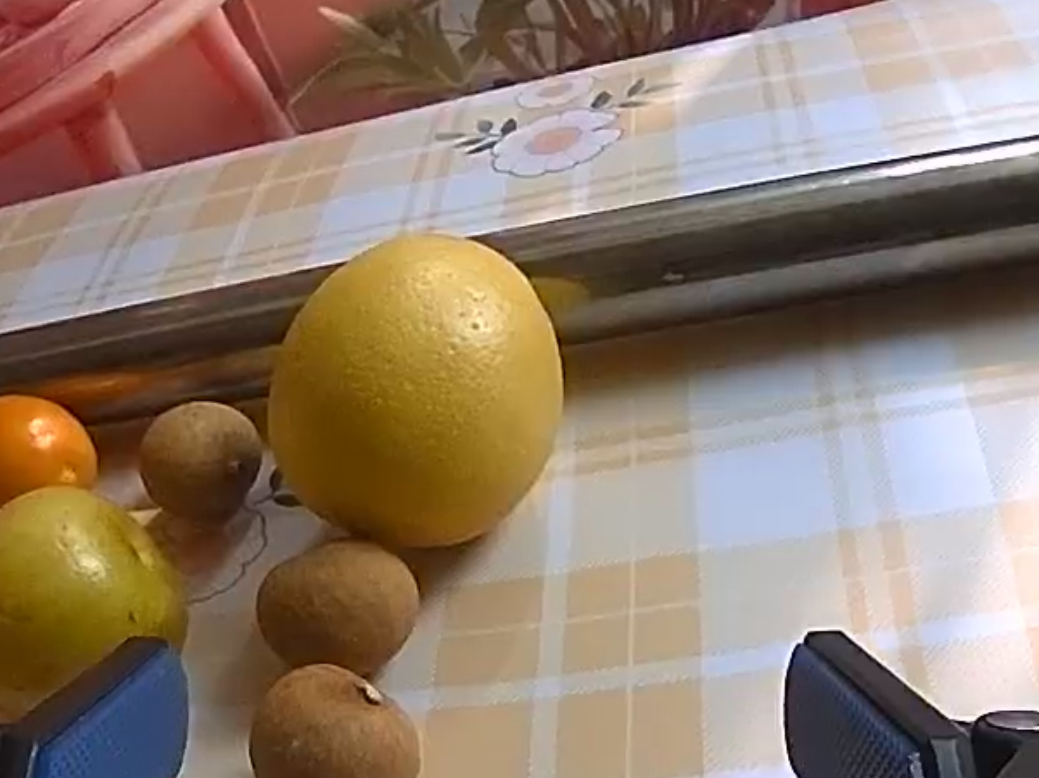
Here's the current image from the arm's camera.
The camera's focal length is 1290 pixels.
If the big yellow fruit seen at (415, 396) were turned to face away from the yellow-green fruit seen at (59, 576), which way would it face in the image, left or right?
right
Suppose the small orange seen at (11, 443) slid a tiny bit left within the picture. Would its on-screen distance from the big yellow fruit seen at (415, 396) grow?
yes
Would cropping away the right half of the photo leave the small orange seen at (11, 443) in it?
yes
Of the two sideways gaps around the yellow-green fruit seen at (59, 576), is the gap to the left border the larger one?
no
